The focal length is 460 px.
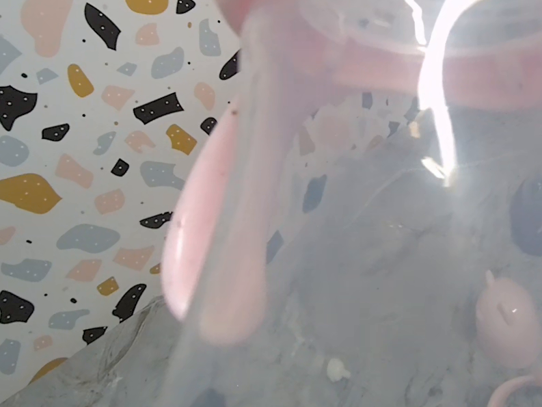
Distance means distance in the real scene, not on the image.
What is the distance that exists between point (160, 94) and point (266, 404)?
0.543m

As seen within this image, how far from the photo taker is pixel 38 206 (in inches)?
23.08

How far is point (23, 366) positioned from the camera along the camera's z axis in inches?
24.80

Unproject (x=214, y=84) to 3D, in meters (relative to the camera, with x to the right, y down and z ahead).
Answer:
(-0.067, -0.144, 0.614)

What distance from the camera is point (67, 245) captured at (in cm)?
61.0

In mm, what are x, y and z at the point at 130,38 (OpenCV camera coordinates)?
(-152, -178, 563)

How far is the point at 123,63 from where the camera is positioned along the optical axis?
57.0 cm

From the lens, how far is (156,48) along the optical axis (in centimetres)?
57.6

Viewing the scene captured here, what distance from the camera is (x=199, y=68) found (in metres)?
0.601

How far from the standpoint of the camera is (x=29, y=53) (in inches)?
21.22

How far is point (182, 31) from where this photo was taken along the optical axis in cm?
57.9

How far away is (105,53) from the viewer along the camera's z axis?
22.07 inches

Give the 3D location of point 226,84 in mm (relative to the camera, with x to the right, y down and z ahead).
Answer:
(-53, -146, 621)
